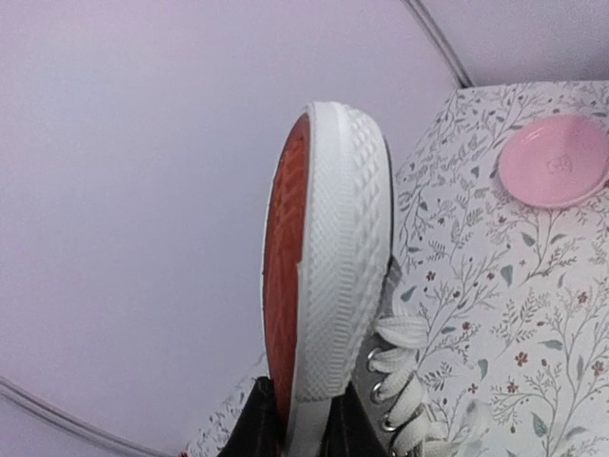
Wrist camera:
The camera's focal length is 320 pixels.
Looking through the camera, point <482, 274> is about 16.0 inches away.
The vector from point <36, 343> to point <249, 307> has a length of 17.0 inches.
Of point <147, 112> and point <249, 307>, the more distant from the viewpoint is point <249, 307>.
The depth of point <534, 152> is 17.1 inches.
